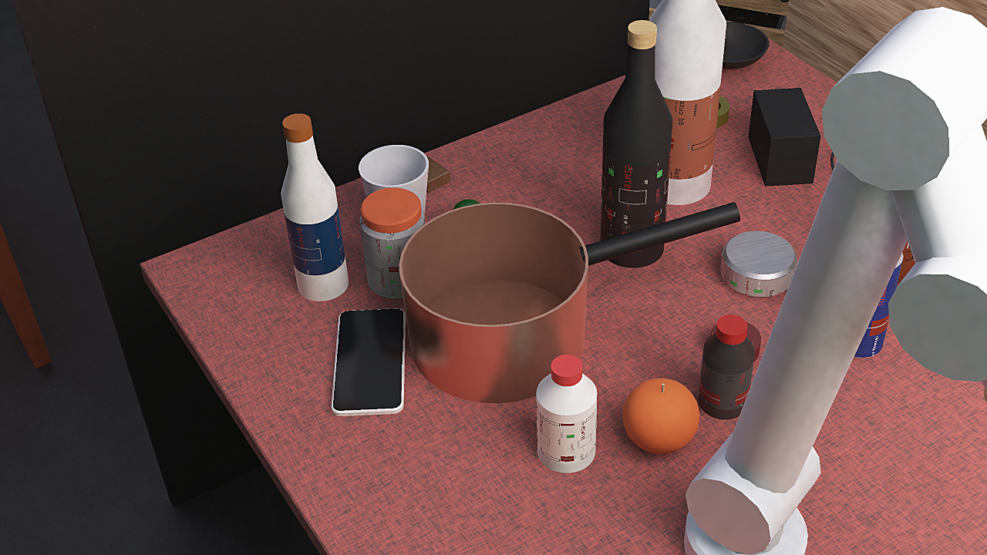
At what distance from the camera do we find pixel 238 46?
1769 mm

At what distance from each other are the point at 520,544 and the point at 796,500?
0.875ft

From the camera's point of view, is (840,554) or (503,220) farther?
(503,220)

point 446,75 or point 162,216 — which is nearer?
point 162,216

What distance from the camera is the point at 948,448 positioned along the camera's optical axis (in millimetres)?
1305

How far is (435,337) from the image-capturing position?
1334 mm

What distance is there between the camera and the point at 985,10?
163.5 centimetres

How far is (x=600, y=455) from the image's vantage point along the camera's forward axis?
4.311ft

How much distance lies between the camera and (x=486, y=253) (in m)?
1.48

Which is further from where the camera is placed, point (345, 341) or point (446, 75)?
point (446, 75)

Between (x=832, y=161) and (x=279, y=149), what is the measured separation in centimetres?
78.8

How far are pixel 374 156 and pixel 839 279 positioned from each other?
2.523ft

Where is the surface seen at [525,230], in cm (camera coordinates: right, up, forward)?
(3.6, 5.2, 145.6)

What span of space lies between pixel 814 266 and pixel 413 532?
20.15 inches

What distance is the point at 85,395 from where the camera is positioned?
2.42 metres

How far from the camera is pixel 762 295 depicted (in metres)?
1.47

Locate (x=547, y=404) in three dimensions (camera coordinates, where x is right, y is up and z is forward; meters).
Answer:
(0.052, -0.122, 1.248)
